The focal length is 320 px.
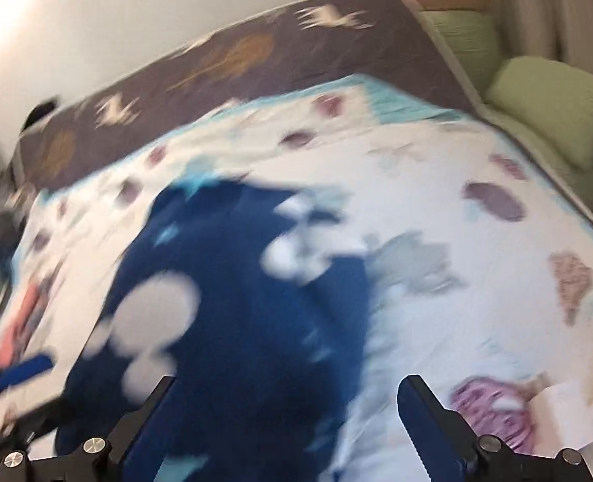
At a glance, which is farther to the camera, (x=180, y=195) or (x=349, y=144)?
(x=349, y=144)

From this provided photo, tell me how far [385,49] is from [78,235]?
1.191m

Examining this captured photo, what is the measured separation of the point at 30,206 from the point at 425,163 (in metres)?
1.492

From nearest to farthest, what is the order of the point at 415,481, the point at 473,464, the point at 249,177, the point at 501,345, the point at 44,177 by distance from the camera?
the point at 473,464 → the point at 415,481 → the point at 501,345 → the point at 249,177 → the point at 44,177

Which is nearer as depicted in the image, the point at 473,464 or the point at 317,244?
the point at 473,464

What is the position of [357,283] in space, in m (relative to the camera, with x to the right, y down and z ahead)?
(0.042, 0.029, 0.215)

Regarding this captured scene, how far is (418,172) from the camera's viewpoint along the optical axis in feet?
1.583

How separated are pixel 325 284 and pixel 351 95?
83.9cm

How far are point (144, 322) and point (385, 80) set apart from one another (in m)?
0.986

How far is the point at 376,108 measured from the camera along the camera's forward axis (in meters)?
0.852

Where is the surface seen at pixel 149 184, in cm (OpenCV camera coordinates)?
(-44.0, -18.4, 88.7)

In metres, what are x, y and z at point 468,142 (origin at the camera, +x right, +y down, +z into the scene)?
(0.366, -0.228, 0.596)

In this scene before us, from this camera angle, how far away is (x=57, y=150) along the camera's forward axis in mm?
1154

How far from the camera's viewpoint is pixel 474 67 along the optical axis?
36.20 inches

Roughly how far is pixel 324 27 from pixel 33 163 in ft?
4.727

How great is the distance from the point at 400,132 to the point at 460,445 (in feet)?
2.244

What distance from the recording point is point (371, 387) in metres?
0.199

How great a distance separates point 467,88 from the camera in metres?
0.835

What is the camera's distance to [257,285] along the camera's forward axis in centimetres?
19.2

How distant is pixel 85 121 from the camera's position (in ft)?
3.799

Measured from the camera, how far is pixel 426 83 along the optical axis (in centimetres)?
86.4

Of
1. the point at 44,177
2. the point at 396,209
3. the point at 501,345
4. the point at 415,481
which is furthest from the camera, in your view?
the point at 44,177

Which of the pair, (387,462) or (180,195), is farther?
(180,195)
